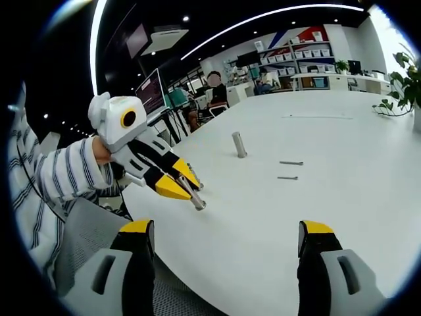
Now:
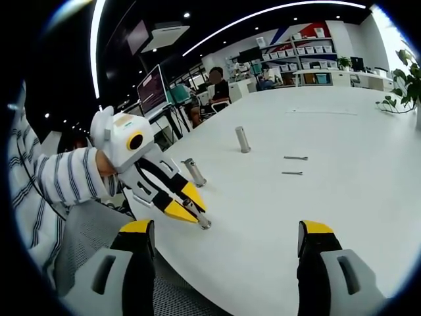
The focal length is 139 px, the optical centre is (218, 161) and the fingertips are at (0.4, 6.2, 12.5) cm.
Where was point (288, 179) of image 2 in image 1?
[283, 184]
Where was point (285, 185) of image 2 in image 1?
[281, 190]
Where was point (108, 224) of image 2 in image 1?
[106, 226]
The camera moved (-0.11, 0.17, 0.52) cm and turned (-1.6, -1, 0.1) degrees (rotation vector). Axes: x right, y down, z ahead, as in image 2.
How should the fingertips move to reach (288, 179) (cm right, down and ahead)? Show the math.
Match in image 1: (283, 184)
Lens distortion: small
With the camera's turn undone = (283, 184) rotated by (1.6, 1, -0.1) degrees = (286, 180)
Disparity in x = 286 - 288 = -2 px, too small to triangulate
Estimated depth ≈ 22.2 cm
Right of the camera ≈ 12.1 cm
Down from the camera ≈ 3.2 cm
Offset = (right, down, depth) - fingertips = (12.1, 3.2, 22.2) - (0.4, 6.2, 12.5) = (11.7, -3.0, 9.7) cm
Between the fingers? no
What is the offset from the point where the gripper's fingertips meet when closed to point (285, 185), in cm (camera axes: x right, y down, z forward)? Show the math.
Match in image 1: (281, 190)
Lens distortion: small
With the camera's turn undone = (281, 190) rotated by (1.6, 1, -0.1) degrees = (284, 186)
Disparity in x = 284 - 285 = -1 px, too small to triangulate
Estimated depth ≈ 21.4 cm
Right of the camera ≈ 11.3 cm
Down from the camera ≈ 4.2 cm
Offset = (right, down, depth) - fingertips = (11.3, 4.2, 21.4) - (0.4, 6.2, 12.5) = (10.9, -2.0, 8.9) cm
Between the fingers? no
